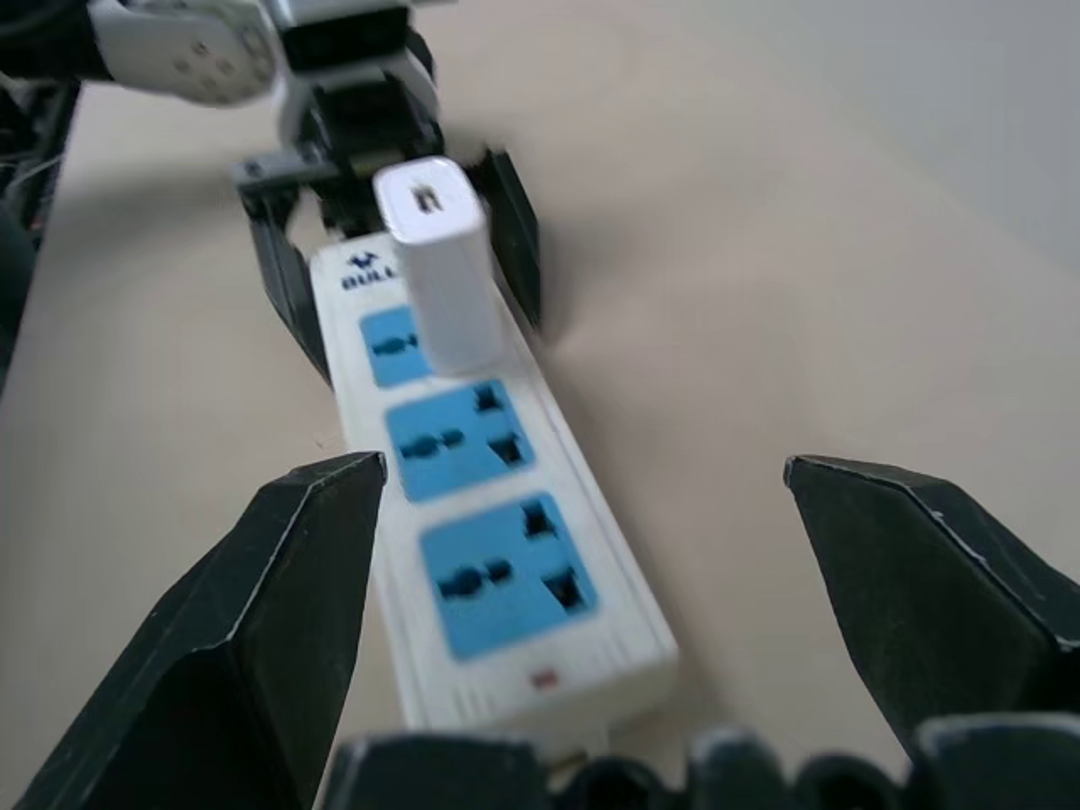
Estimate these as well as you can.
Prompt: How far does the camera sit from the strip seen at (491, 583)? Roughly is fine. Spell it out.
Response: Sixteen centimetres.

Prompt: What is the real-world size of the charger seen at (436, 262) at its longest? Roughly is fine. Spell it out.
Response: Six centimetres.

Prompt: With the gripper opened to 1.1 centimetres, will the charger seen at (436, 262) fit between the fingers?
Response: No.

